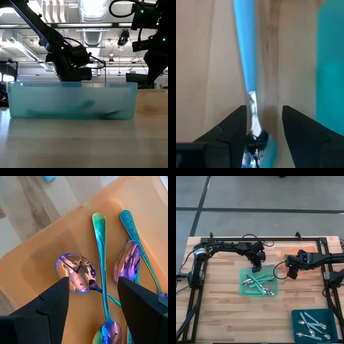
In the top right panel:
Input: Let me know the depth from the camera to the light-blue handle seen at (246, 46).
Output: around 4.5 in
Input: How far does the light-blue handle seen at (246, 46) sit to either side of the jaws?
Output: left by 0.6 in
